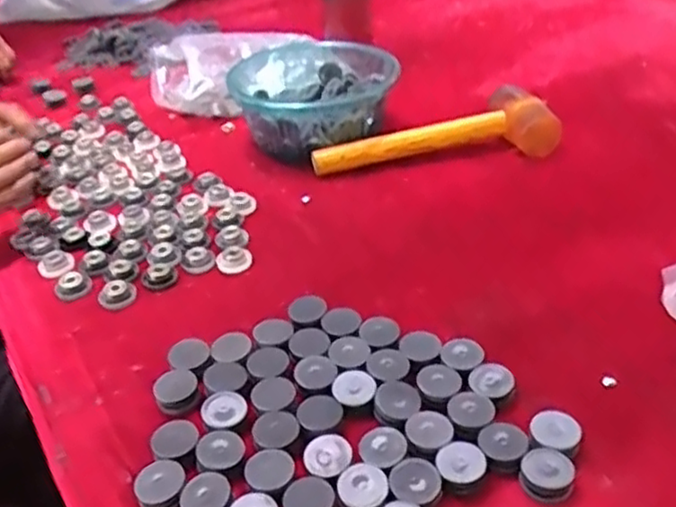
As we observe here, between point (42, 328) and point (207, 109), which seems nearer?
point (42, 328)

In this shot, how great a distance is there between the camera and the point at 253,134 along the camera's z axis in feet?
2.838

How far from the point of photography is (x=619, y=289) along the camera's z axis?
633 mm

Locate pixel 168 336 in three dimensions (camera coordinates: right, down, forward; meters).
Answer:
(-0.144, 0.071, 0.593)

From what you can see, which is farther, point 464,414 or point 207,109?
point 207,109

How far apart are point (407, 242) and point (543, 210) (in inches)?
6.64

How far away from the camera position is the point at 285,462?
0.474 metres

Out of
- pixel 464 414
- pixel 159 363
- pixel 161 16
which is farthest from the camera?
pixel 161 16

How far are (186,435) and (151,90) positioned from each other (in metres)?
0.742

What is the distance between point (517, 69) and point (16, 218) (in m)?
0.712

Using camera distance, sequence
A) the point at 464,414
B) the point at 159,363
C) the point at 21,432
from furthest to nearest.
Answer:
the point at 21,432 > the point at 159,363 > the point at 464,414

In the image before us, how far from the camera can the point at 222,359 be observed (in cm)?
55.9

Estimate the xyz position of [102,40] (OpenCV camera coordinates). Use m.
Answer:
(-0.417, -0.377, 1.234)

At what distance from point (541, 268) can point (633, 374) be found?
5.52 inches

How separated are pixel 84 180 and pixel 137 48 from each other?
505mm

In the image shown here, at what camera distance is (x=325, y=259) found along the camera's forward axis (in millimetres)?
647

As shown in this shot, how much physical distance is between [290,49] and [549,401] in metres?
0.710

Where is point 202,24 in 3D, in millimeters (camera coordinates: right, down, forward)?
(-267, -451, 1374)

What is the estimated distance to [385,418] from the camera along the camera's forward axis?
1.653 ft

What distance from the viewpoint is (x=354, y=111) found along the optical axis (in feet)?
2.718

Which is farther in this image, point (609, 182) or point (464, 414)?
point (609, 182)

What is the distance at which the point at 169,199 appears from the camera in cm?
77.6

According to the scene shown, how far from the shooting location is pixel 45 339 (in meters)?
0.608
